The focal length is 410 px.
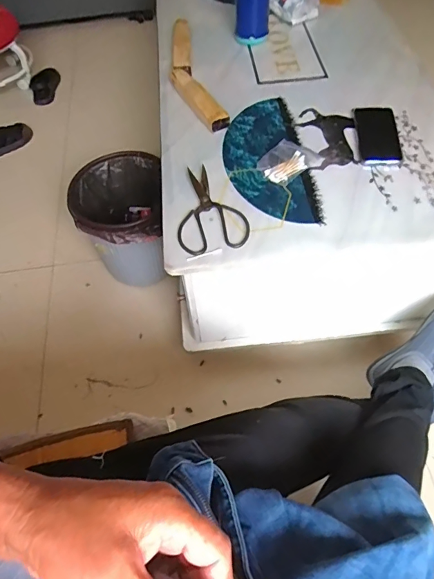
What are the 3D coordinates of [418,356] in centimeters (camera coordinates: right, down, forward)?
(36.6, 12.2, 75.1)

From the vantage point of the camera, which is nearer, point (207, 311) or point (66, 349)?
point (207, 311)

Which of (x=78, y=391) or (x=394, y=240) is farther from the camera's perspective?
(x=78, y=391)

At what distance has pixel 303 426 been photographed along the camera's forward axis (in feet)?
1.81

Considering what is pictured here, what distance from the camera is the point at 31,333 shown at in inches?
41.98

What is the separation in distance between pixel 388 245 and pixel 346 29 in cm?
70.8

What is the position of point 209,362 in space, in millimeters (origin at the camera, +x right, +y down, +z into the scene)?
(-17, 172, 982)

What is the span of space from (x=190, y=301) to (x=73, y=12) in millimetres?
1900

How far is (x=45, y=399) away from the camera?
3.123 feet

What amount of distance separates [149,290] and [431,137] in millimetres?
718

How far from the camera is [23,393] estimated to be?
0.99 metres

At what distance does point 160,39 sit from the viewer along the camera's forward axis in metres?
1.05

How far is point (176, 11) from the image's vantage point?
1146 millimetres

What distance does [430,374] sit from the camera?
2.438ft

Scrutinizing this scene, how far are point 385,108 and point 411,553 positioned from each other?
78.3cm

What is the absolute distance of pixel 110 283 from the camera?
43.72 inches

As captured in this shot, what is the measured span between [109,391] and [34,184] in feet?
2.77

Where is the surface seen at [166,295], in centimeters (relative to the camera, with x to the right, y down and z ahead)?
(-12.8, 1.4, 105.9)

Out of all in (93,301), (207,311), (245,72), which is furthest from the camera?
(93,301)

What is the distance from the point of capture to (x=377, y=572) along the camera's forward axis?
0.35 metres

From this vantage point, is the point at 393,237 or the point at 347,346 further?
the point at 347,346

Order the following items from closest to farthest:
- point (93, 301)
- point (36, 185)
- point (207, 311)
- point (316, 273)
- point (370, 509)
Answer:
point (370, 509) < point (316, 273) < point (207, 311) < point (93, 301) < point (36, 185)

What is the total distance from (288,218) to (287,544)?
1.566 ft
